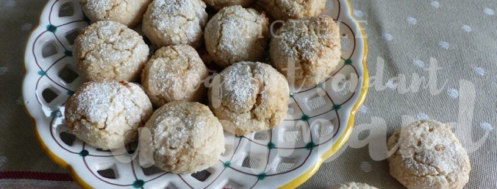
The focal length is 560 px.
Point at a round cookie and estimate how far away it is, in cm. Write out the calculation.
Location: (107, 113)
Endpoints: (66, 118), (150, 108)
Span in the image = √((150 - 66)² + (118 - 108)²) = 85 px
True span ≈ 4.4 cm
Distance = focal length × true span / span in the image = 560 × 4.4 / 85 = 29.0 cm
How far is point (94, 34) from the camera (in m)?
0.314
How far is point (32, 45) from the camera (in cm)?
31.9
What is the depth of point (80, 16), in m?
0.342
